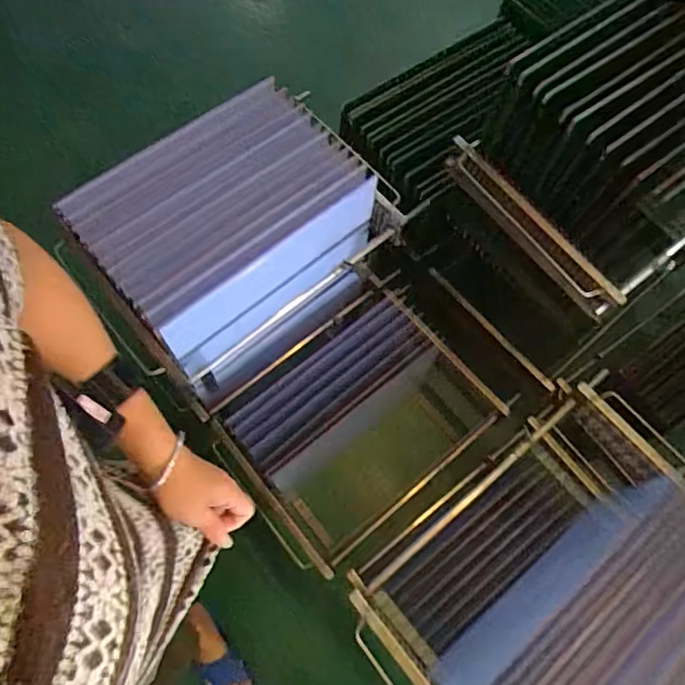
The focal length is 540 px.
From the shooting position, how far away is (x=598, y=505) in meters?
1.09

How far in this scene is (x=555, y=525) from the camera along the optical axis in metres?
1.09

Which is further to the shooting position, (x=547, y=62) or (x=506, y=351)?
(x=506, y=351)

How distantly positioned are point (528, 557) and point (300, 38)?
121.0 centimetres

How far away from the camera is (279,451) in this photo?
1.14 m

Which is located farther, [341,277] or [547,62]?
[341,277]

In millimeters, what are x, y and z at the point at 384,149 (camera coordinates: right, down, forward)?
(96, -437, 1231)

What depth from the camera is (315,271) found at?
109.4cm

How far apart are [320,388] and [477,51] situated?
0.86 m

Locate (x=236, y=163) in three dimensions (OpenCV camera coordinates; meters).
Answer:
(-0.188, -0.318, 0.969)

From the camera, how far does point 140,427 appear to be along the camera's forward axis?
0.47 metres

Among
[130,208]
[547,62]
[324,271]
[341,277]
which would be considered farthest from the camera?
[341,277]

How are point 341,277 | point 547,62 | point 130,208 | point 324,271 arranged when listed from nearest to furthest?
point 547,62
point 130,208
point 324,271
point 341,277

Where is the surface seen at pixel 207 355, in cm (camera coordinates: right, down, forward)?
(-25.6, 2.5, 103.0)

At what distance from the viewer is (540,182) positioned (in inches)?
36.71

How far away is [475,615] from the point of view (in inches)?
40.17

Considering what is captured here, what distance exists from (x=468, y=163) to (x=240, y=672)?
1177 millimetres

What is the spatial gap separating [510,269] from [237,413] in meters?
0.68

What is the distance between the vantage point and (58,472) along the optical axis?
25.9cm

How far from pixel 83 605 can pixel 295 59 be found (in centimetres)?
129.2

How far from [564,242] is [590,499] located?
0.54 meters

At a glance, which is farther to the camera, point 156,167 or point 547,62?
point 156,167

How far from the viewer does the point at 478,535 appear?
3.604 ft
